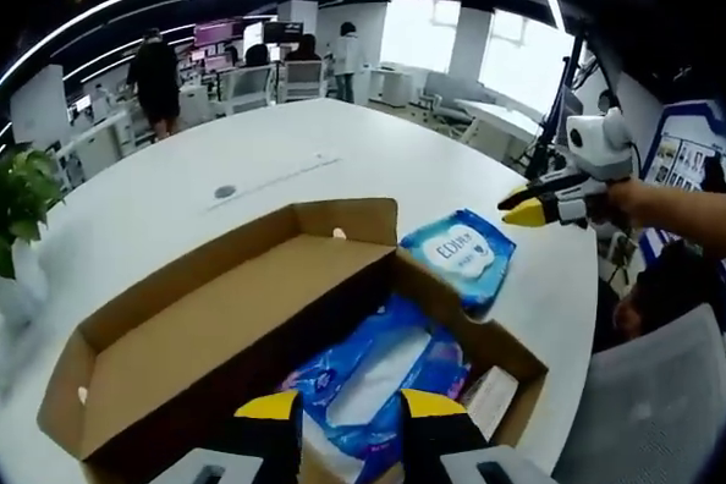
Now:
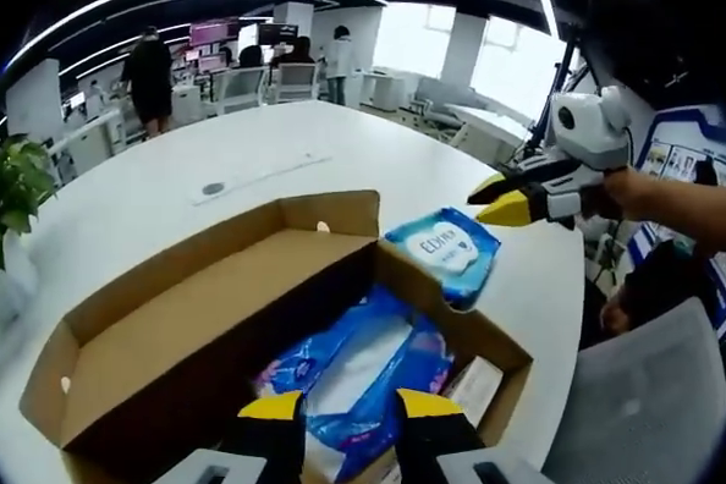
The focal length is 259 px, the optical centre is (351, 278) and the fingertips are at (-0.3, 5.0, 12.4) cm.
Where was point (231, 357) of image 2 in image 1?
[252, 370]
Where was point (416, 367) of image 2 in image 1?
[434, 376]
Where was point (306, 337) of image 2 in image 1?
[325, 348]
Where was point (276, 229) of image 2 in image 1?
[292, 234]
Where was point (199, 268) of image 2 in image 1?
[216, 274]
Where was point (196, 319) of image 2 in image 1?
[215, 331]
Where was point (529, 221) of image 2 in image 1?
[544, 223]
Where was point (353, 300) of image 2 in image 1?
[371, 309]
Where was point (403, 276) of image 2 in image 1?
[421, 286]
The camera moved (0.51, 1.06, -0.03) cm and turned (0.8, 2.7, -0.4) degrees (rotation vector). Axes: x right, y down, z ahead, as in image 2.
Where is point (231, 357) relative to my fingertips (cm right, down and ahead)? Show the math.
Match in image 1: (252, 370)
Lens distortion: too large to triangulate
Depth by eye ≈ 14.2 cm
Right of the camera ≈ -7.4 cm
Down from the camera ≈ 4.8 cm
Offset = (right, down, depth) - fingertips = (-7.4, 4.8, 14.2) - (-0.3, 5.0, 12.4) = (-7.1, -0.2, 1.8) cm
Between the fingers? no
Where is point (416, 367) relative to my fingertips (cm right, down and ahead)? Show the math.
Match in image 1: (434, 376)
Lens distortion: too large to triangulate
Depth by eye ≈ 16.9 cm
Right of the camera ≈ 4.5 cm
Down from the camera ≈ 6.2 cm
Offset = (right, down, depth) - fingertips = (4.5, 6.2, 16.9) - (-0.3, 5.0, 12.4) = (4.8, 1.2, 4.5) cm
Between the fingers? no
